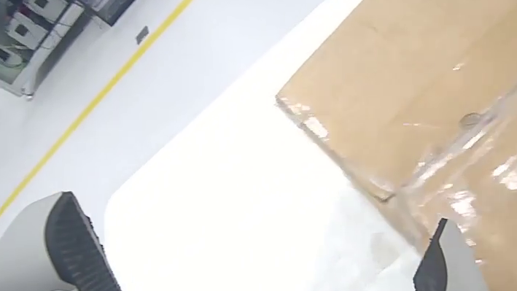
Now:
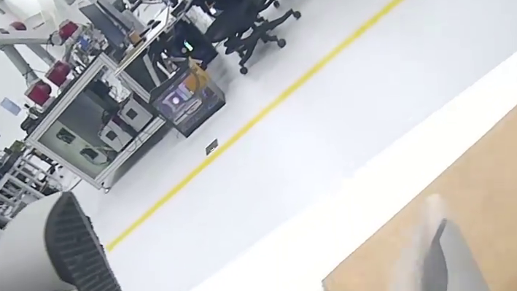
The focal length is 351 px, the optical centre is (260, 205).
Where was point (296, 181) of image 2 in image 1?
[238, 65]
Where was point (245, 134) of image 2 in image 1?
[178, 17]
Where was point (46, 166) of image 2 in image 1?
out of view
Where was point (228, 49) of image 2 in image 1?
out of view
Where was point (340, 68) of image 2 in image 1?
out of view
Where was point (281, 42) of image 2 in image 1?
out of view
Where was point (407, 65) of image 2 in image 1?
out of view
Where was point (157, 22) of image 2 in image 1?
out of view
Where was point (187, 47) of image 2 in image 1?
out of view
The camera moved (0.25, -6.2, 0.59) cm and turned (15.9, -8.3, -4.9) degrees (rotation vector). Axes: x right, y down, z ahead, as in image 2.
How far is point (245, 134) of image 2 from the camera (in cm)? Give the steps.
Match in image 1: (178, 17)
Lens distortion: small
Corrected for the turn = (178, 17) rotated by (-15.9, 8.3, 4.9) degrees = (246, 128)
Disparity in y = 128 - 134 = -6 px, too small to triangulate
Depth: about 228.9 cm
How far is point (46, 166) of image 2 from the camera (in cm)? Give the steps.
Match in image 1: out of view, so can't triangulate
Depth: about 501.6 cm
